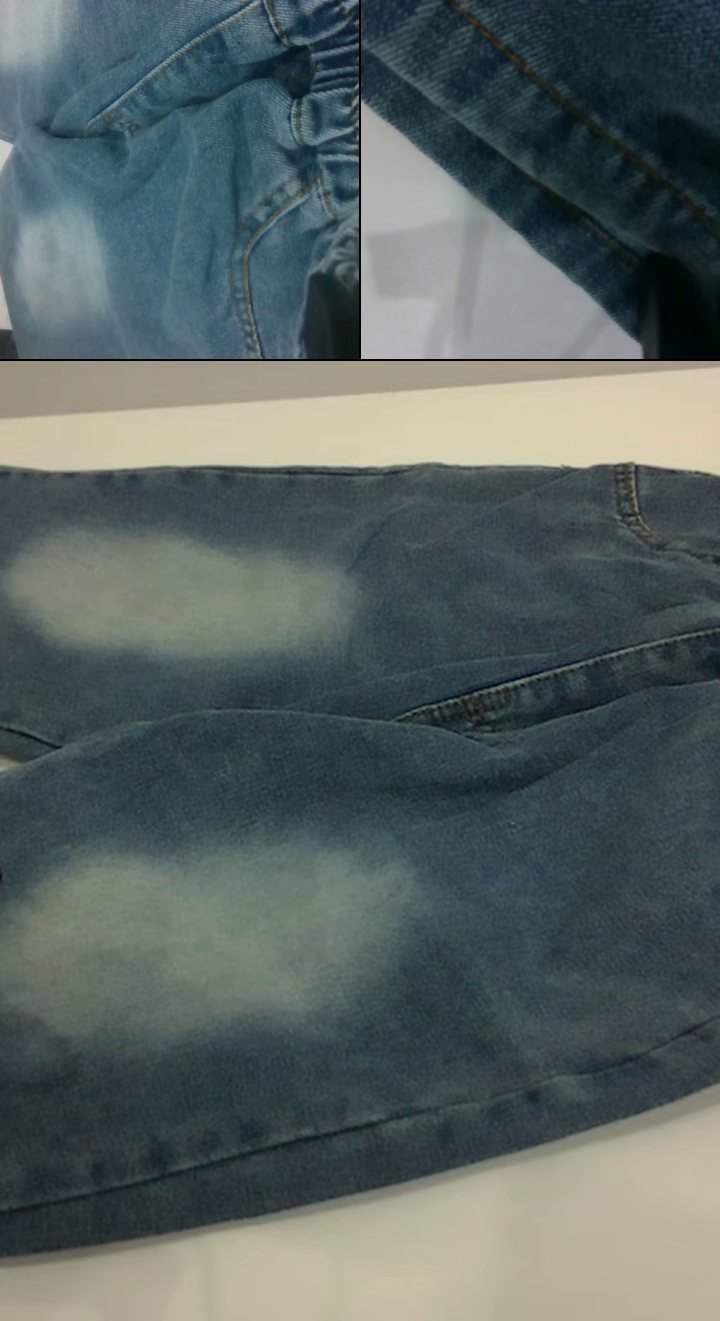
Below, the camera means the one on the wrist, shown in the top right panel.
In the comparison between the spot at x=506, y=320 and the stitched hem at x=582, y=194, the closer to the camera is the stitched hem at x=582, y=194.
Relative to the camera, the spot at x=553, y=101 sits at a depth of 0.105 meters.
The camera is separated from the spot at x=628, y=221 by 0.114 meters.
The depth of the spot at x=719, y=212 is 0.113 meters.
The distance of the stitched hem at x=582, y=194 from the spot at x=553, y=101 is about 0.024 meters.
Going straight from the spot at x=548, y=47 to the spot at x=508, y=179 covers 0.033 meters.
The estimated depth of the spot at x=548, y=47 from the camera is 0.102 meters.
